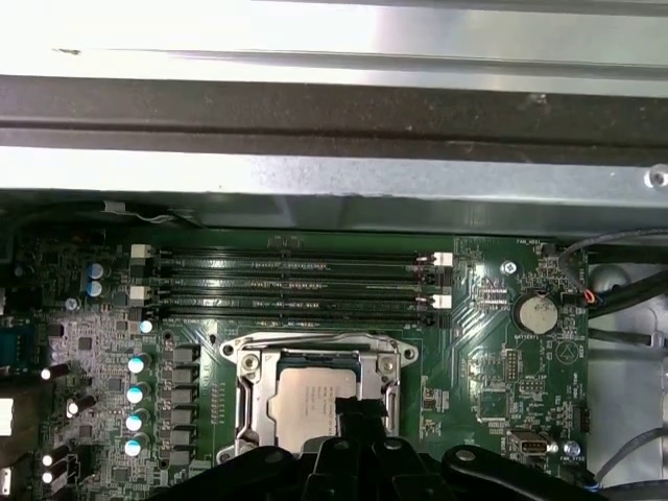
Find the depth of point (x=169, y=399).
212 mm.
Check which of point (x=407, y=153) and point (x=573, y=88) is farther from the camera.
I'd go with point (x=573, y=88).
Using depth, how far is point (x=186, y=48) from point (x=25, y=346)?
I get 187 mm.
Estimate the camera's range to point (x=25, y=346).
About 210 mm.
Estimate depth: point (x=255, y=169).
Estimated at 68 mm.
